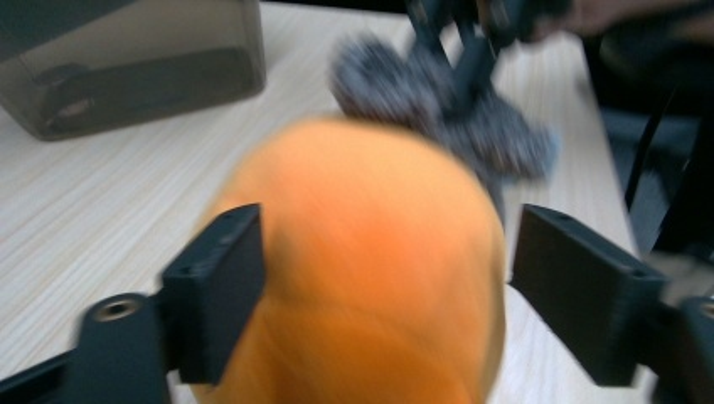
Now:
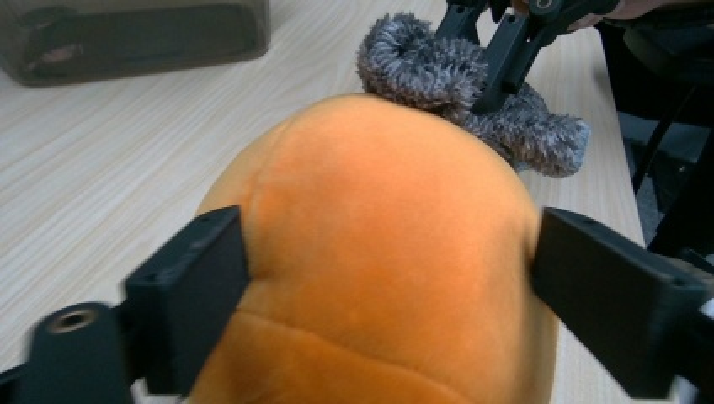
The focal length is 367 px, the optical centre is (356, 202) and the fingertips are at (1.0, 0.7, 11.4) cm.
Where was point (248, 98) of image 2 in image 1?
[248, 136]
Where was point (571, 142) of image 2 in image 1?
[540, 146]
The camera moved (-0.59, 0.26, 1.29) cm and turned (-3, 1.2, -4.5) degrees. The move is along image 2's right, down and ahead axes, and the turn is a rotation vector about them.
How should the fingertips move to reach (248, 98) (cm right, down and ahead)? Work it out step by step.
In image 1: (248, 136)
Lens distortion: small
Corrected for the turn = (248, 136) rotated by (3, -1.2, 4.5) degrees = (245, 107)
Parallax in y = 107 - 98 = 9 px, too small to triangulate
Estimated depth ~ 27.8 cm
Right of the camera = (x - centre x) * depth / focal length = (248 - 356) * 27.8 / 367 = -8.2 cm
Down from the camera = (y - centre y) * depth / focal length = (98 - 202) * 27.8 / 367 = -7.9 cm
Offset = (right, down, depth) - fingertips = (-8.2, -7.9, 27.8) - (1.0, 0.7, 11.4) = (-9.2, -8.6, 16.4) cm
Between the fingers? no
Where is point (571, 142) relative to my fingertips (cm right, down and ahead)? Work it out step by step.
In image 1: (540, 146)
Lens distortion: small
Corrected for the turn = (540, 146) rotated by (3, -1.2, 4.5) degrees = (537, 141)
Parallax in x = 537 - 571 = -34 px
Pixels from centre = 537 - 356 = 181 px
Depth = (focal length * move right - pixels from centre * move ahead) / parallax = (367 * (-0.59) - 181 * 1.29) / (-34) = (-216.53 - 233.49) / (-34) = -450.02 / (-34) = 13.2 cm
Right of the camera = (x - centre x) * depth / focal length = (571 - 356) * 13.2 / 367 = 7.7 cm
Down from the camera = (y - centre y) * depth / focal length = (142 - 202) * 13.2 / 367 = -2.2 cm
Offset = (right, down, depth) - fingertips = (7.7, -2.2, 13.2) - (1.0, 0.7, 11.4) = (6.7, -2.9, 1.8) cm
Between the fingers? no
